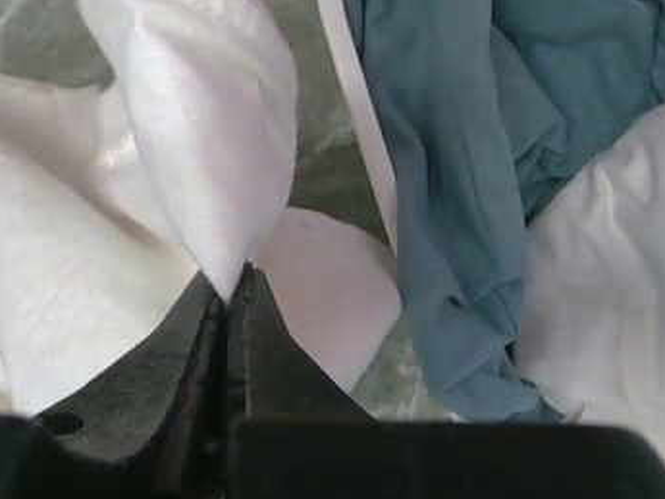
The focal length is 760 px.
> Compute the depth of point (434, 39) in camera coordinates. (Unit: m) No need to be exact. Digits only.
0.31
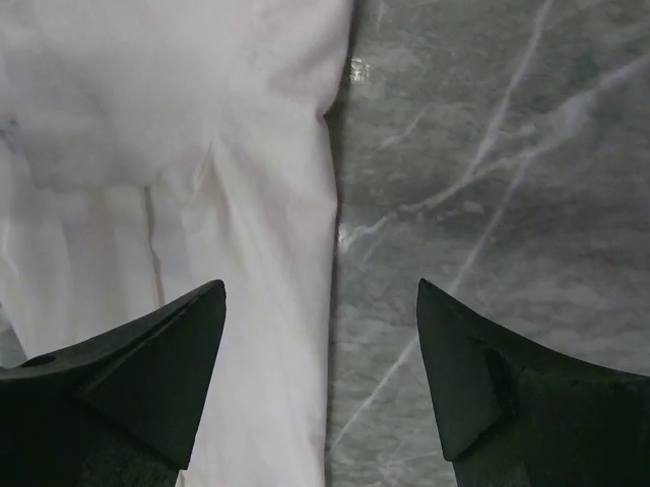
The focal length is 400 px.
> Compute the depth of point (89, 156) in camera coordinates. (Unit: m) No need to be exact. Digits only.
0.22
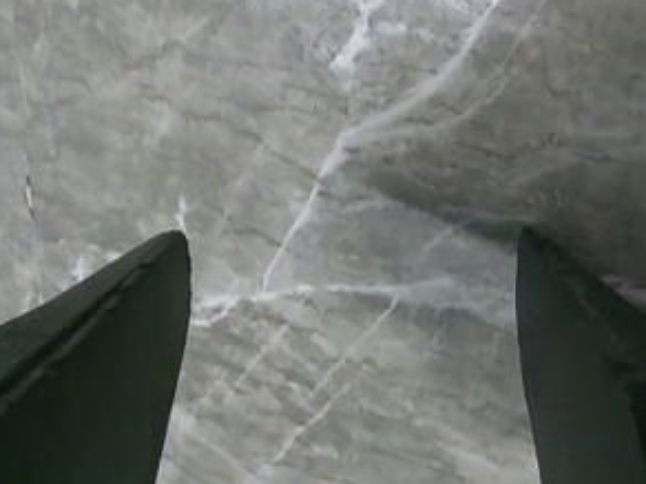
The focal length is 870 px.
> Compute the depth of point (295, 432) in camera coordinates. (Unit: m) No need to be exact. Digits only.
0.22
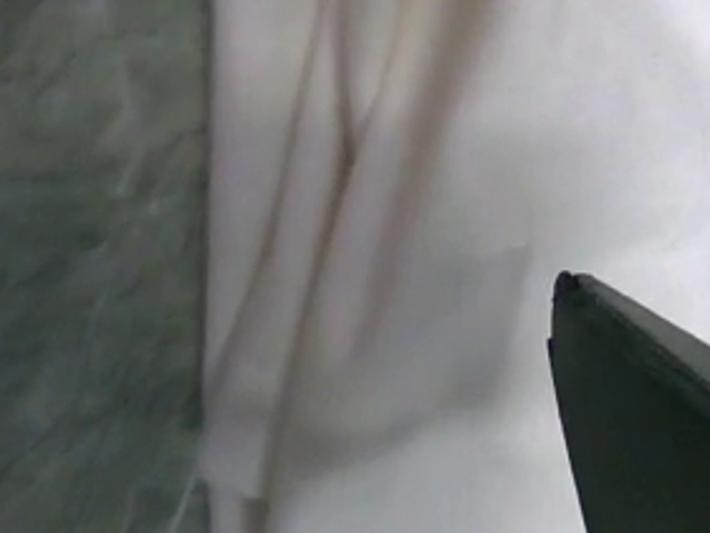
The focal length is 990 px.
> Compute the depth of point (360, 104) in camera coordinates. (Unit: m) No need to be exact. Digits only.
0.17
